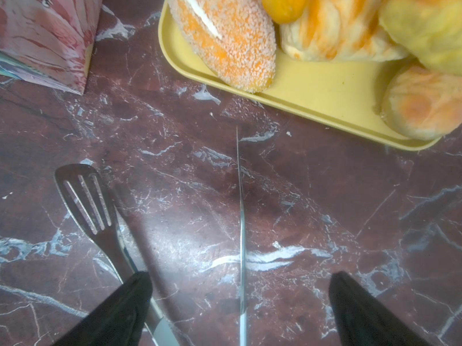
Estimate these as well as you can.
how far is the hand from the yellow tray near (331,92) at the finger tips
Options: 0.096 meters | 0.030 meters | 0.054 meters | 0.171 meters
0.171 meters
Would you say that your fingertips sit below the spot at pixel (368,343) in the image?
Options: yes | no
no
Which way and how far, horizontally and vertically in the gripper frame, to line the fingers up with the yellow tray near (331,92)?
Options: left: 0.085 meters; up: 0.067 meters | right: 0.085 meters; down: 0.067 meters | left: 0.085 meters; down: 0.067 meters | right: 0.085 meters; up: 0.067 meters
right: 0.085 meters; up: 0.067 meters
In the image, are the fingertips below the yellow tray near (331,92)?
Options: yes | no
yes
